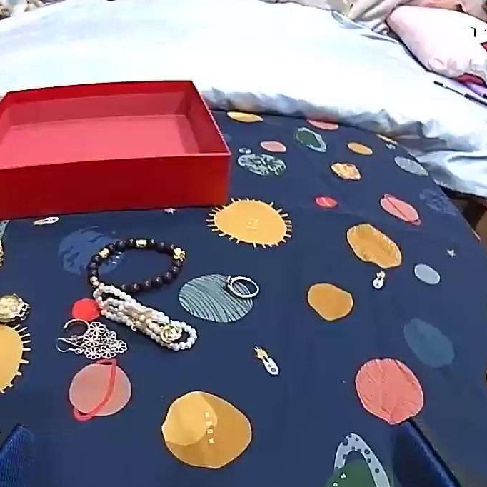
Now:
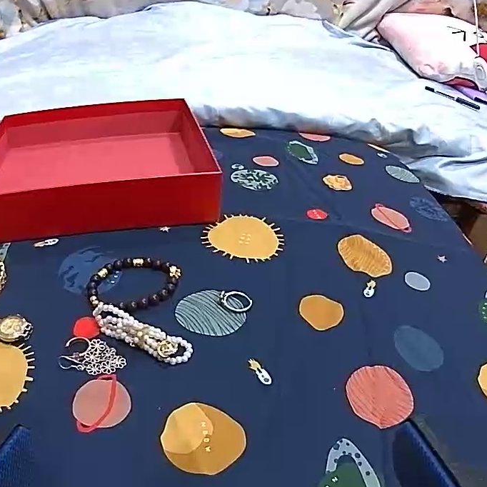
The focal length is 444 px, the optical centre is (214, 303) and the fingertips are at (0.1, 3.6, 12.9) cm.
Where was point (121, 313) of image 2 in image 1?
[123, 296]
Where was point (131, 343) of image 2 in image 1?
[132, 327]
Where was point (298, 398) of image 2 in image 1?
[306, 389]
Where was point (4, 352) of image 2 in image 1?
out of view
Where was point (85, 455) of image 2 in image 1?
[82, 445]
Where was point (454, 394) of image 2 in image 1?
[464, 391]
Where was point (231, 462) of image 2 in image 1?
[235, 455]
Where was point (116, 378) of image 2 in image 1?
[115, 363]
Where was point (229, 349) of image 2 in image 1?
[235, 336]
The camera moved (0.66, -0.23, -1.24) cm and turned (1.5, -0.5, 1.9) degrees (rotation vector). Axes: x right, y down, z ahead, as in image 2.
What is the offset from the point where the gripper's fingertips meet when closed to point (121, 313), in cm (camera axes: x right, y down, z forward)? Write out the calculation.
Match in image 1: (123, 296)
Lens distortion: small
Without the rotation = (123, 296) rotated by (-1.5, 0.5, -1.9) degrees = (127, 311)
Shift in x = 127 - 121 = 6 px, too small to triangulate
Estimated depth ≈ 28.4 cm
Right of the camera = (x - centre x) · depth / focal length = (121 - 214) · 28.4 / 444 = -5.9 cm
Down from the camera = (y - centre y) · depth / focal length = (313 - 303) · 28.4 / 444 = 0.6 cm
Offset = (right, down, depth) - fingertips = (-5.9, 0.6, 28.4) - (0.1, 3.6, 12.9) = (-6.0, -3.0, 15.5) cm
Between the fingers? no
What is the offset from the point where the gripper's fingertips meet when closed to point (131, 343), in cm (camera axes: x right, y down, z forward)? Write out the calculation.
Match in image 1: (132, 327)
Lens distortion: small
Without the rotation = (132, 327) rotated by (-1.5, 0.5, -1.9) degrees = (137, 341)
Shift in x = 137 - 131 = 6 px, too small to triangulate
Estimated depth ≈ 28.2 cm
Right of the camera = (x - centre x) · depth / focal length = (131 - 214) · 28.2 / 444 = -5.3 cm
Down from the camera = (y - centre y) · depth / focal length = (343 - 303) · 28.2 / 444 = 2.5 cm
Offset = (right, down, depth) - fingertips = (-5.3, 2.5, 28.2) - (0.1, 3.6, 12.9) = (-5.4, -1.1, 15.3) cm
Between the fingers? no
